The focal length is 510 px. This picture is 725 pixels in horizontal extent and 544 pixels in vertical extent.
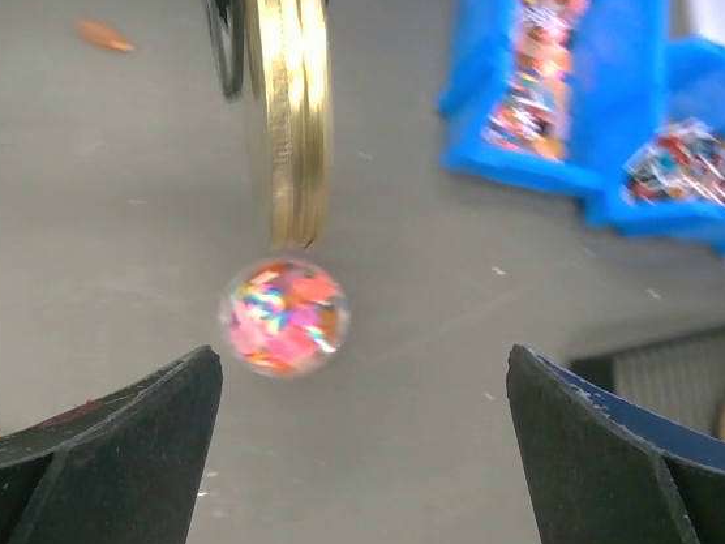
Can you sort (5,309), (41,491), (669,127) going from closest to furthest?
(41,491) → (5,309) → (669,127)

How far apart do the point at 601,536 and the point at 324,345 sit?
276mm

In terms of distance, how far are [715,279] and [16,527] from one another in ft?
2.138

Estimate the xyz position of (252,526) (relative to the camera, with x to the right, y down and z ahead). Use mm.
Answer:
(-83, 192, 382)

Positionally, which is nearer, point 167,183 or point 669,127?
point 167,183

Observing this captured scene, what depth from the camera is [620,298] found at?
0.507 meters

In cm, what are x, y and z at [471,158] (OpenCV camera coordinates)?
(8.7, -9.1, 40.9)

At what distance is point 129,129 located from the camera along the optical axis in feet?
1.268

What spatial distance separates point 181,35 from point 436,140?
226 millimetres

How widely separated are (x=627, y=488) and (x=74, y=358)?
1.226 ft

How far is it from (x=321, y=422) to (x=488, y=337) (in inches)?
6.56

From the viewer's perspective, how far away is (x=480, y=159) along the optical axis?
410 mm

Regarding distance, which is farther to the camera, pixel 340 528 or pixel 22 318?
pixel 340 528

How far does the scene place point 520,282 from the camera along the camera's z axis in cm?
47.4

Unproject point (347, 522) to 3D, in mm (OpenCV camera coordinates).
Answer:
(-12, 201, 403)

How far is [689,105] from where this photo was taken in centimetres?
51.1

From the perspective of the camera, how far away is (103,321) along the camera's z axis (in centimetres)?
36.8

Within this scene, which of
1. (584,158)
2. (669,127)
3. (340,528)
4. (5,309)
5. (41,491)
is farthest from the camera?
(669,127)

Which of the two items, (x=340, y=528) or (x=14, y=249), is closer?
(x=14, y=249)

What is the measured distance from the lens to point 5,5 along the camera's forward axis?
1.217 feet

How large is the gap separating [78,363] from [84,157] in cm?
14.8

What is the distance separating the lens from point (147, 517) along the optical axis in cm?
9.9

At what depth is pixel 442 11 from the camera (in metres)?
0.479
